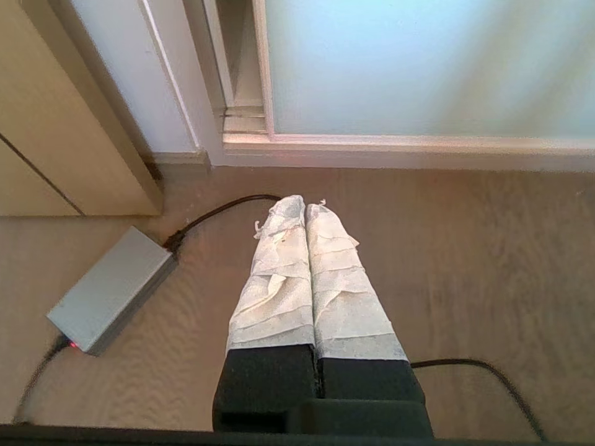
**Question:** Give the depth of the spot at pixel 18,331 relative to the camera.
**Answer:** about 682mm

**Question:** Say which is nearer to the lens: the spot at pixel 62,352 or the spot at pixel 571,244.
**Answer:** the spot at pixel 62,352

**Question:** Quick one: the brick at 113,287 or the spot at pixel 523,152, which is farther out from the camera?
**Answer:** the spot at pixel 523,152

